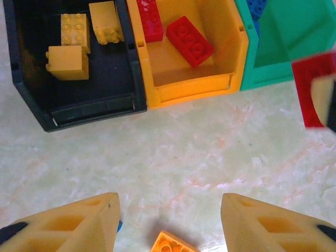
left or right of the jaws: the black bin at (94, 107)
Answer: Left.
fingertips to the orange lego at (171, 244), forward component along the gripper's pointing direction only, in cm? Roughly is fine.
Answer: 7 centimetres.
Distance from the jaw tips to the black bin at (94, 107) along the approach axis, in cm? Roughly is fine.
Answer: 14 centimetres.
